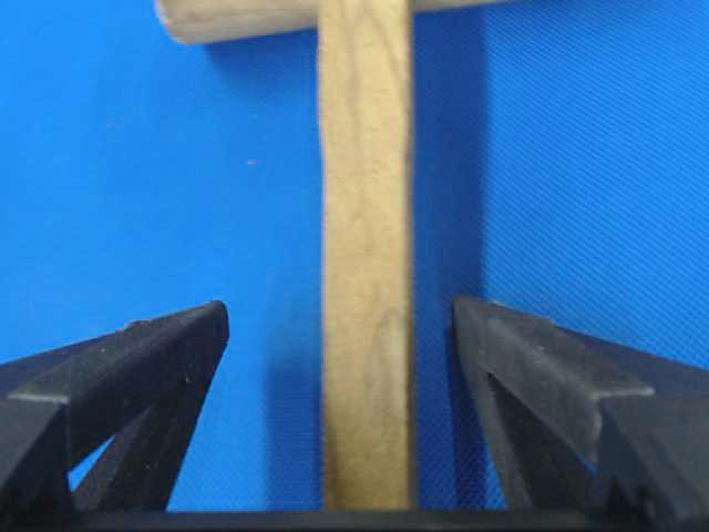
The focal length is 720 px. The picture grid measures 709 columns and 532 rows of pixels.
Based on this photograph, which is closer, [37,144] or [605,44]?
[605,44]

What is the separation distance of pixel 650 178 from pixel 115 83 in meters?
0.148

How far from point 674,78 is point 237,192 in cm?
10.8

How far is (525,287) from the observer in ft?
0.512

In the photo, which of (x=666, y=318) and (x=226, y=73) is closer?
(x=666, y=318)

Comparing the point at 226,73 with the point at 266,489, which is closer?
the point at 266,489

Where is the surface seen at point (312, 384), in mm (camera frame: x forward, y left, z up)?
(162, 8, -24)

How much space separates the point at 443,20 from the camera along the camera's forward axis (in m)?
0.186

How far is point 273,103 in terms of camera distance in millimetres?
193

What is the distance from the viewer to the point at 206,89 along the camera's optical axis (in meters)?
0.200

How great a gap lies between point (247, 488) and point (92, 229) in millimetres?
83

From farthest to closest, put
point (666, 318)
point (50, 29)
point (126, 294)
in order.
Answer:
point (50, 29)
point (126, 294)
point (666, 318)

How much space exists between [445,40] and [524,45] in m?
0.020

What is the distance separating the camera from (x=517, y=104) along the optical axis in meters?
0.172

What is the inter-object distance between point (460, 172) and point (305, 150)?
0.136 feet

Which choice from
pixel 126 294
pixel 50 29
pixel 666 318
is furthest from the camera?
pixel 50 29

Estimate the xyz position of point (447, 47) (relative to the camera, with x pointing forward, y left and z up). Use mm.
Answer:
(183, -25, 58)

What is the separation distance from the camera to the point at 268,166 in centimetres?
18.6

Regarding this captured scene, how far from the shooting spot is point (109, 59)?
8.41 inches

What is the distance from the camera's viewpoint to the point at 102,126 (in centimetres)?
20.4

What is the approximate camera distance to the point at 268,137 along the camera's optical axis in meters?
0.189

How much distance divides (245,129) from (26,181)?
6.6 cm

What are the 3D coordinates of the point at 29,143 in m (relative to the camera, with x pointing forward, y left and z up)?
(0.209, 0.093, 0.039)
